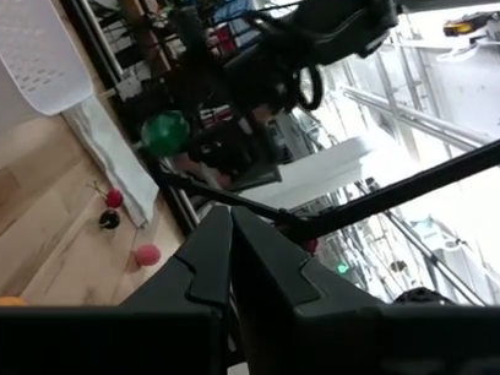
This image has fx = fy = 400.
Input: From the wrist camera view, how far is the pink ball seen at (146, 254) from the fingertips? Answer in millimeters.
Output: 438
